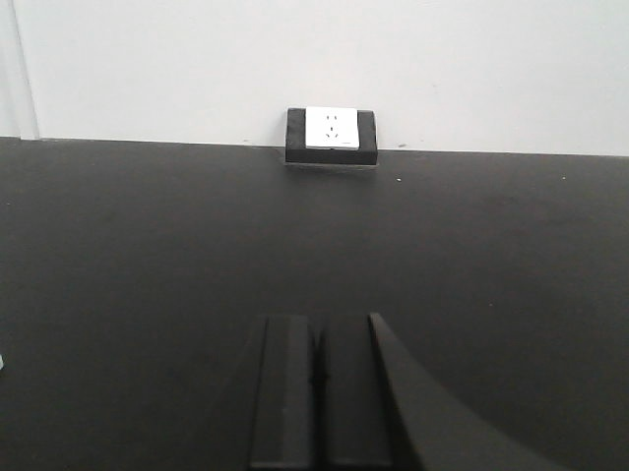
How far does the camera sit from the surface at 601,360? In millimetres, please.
385
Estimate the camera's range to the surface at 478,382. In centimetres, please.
35.8
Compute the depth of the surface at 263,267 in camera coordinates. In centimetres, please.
48.9
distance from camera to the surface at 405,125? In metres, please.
0.845
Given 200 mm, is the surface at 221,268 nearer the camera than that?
no
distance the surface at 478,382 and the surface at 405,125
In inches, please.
22.6
